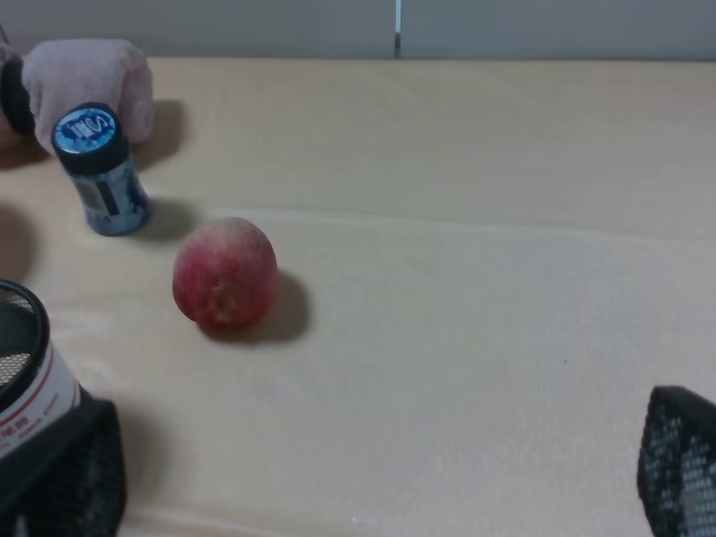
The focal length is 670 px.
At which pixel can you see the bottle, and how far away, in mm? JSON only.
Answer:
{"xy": [101, 168], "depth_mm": 468}

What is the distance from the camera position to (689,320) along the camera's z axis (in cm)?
45.2

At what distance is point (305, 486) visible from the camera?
38.3cm

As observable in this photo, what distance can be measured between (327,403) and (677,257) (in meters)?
0.274

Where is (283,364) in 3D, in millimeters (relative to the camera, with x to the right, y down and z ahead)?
(-47, 59, 438)

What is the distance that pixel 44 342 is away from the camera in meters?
0.338

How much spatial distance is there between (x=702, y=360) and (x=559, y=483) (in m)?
0.132

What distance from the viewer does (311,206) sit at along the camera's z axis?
537mm

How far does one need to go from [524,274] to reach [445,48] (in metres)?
0.297

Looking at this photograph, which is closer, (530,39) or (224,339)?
(224,339)

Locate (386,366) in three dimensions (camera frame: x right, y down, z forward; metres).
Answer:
(0.020, 0.060, 0.435)

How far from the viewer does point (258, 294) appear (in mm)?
432

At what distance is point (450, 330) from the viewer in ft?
1.482

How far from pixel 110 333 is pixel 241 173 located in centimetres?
17.8

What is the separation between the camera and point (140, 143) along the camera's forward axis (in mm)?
594

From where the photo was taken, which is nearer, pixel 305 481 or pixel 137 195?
pixel 305 481

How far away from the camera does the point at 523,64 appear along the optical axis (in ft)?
2.171
